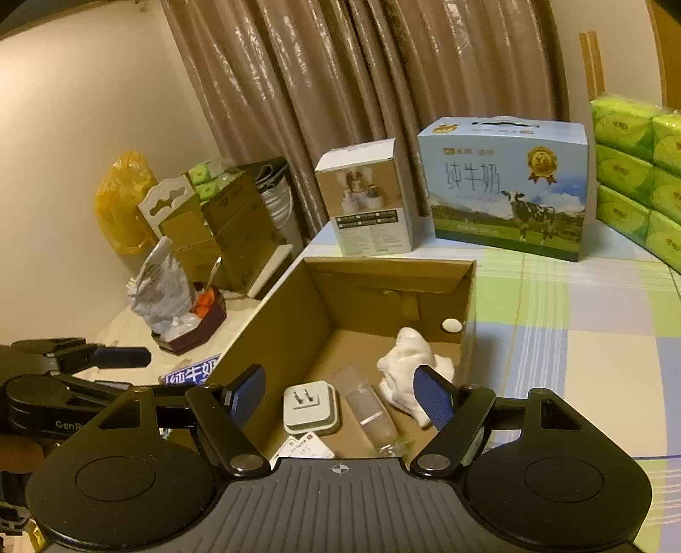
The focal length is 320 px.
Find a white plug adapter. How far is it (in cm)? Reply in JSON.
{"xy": [309, 408], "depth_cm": 34.3}
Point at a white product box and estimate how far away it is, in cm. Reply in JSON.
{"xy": [365, 197], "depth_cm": 51.0}
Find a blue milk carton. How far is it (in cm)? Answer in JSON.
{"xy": [506, 187], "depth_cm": 42.0}
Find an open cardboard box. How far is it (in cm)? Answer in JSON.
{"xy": [272, 314], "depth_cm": 35.7}
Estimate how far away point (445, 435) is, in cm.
6.7
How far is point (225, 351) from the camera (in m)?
0.300
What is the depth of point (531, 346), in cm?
34.2
